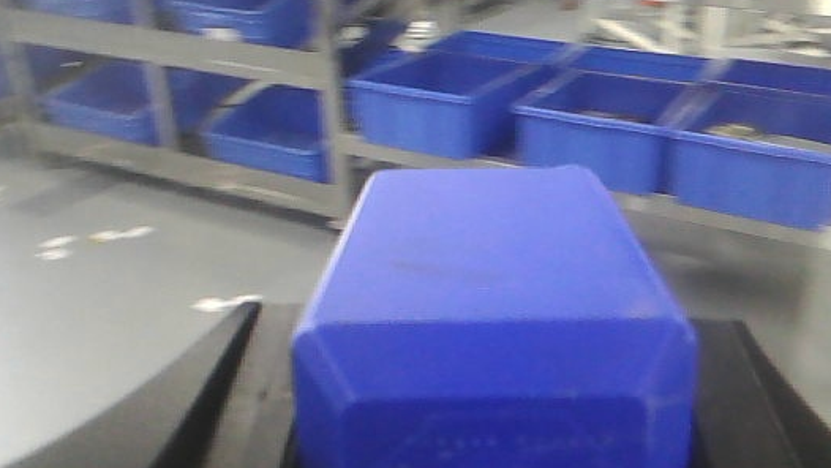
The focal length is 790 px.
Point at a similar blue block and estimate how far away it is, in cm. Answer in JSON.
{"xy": [498, 345], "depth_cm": 8.4}
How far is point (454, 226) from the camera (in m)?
0.11
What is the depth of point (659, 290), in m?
0.09
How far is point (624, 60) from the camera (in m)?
2.19
